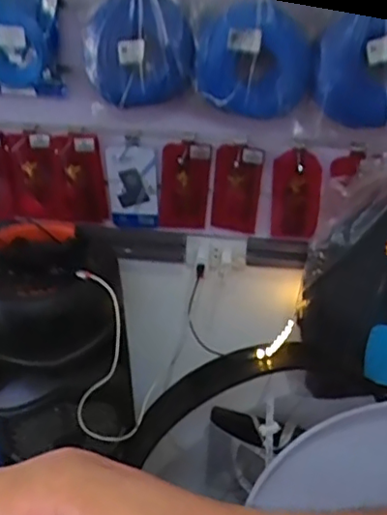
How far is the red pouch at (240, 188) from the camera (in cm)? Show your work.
Edges: (242, 143), (230, 230)
Actual size ≈ 15.2 cm
Size in pixels = √((242 - 230)² + (230 - 143)²) = 88 px
Focal length ≈ 610 px
Distance = focal length × actual size / size in pixels = 610 × 15.2 / 88 = 105.4 cm
